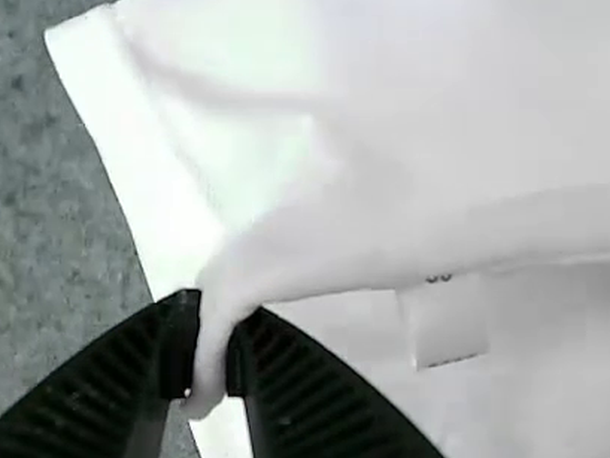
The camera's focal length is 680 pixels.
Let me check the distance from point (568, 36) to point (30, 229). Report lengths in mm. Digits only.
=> 149
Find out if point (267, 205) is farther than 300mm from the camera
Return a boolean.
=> False
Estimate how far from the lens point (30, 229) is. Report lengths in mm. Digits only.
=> 184
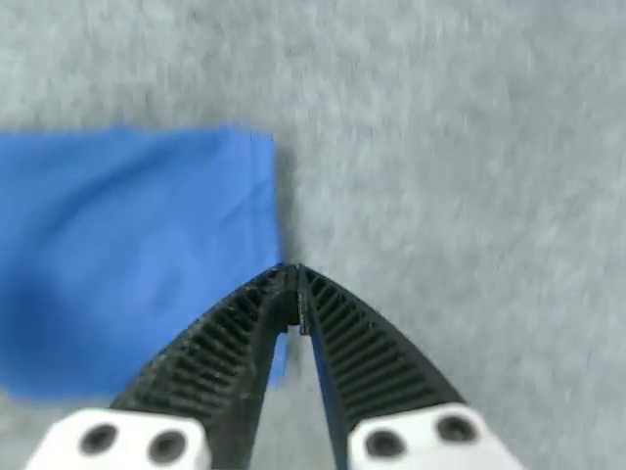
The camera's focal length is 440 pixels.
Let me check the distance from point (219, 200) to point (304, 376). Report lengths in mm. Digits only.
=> 121
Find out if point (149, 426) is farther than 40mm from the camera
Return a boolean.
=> True
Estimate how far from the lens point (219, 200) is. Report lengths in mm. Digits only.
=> 256
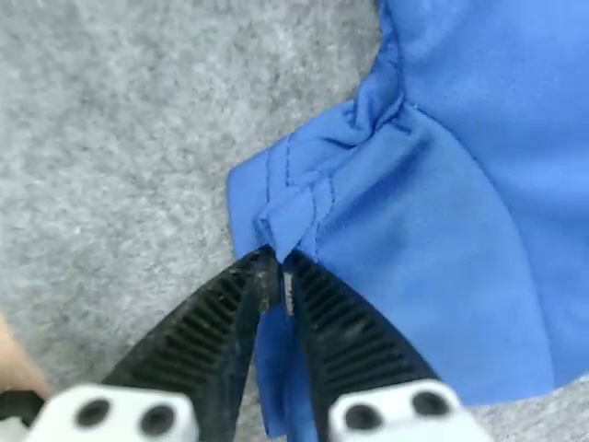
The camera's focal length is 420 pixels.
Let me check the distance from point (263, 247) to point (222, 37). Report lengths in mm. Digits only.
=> 57
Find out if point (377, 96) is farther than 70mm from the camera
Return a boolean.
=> True
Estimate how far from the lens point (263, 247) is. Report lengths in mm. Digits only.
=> 121
